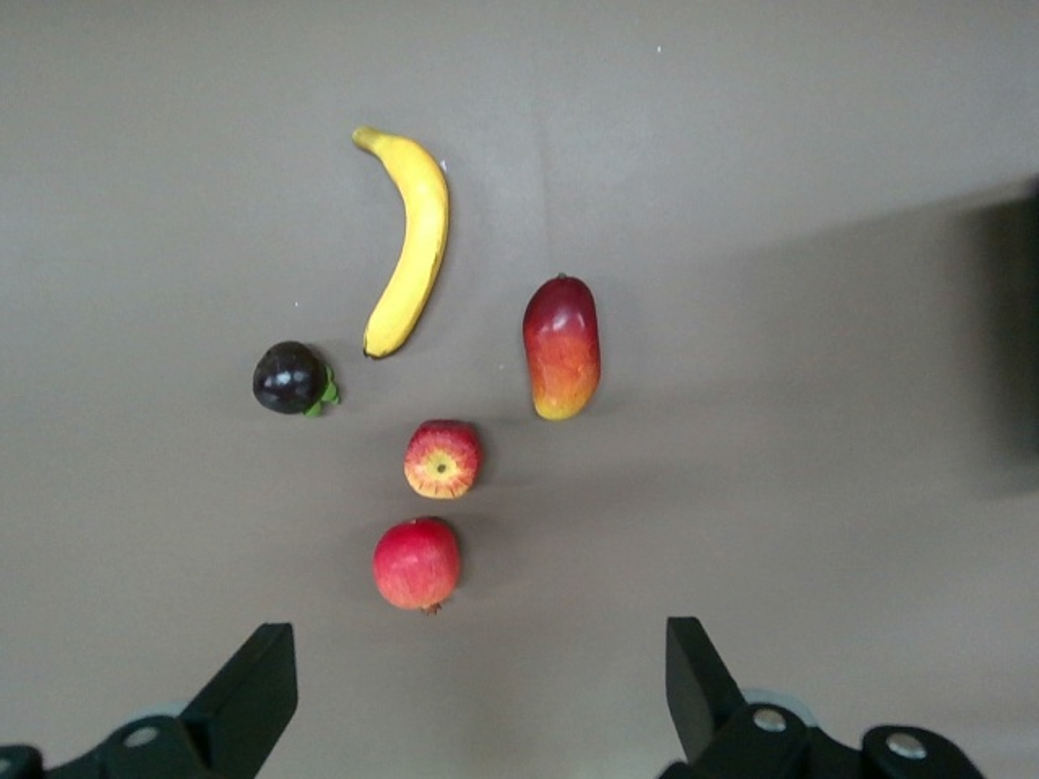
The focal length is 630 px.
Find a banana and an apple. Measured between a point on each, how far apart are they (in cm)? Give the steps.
Banana: at (409, 244), depth ≈ 50.9 cm
Apple: at (442, 461), depth ≈ 52.1 cm
Difference across the image ≈ 17.9 cm
Depth difference = 52.1 − 50.9 = 1.2 cm
Total distance = √(difference across the image² + depth difference²) = √(17.9² + 1.2²) = 17.9 cm
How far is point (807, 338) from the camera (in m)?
0.560
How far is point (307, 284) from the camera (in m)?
0.553
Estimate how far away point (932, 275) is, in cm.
54.9
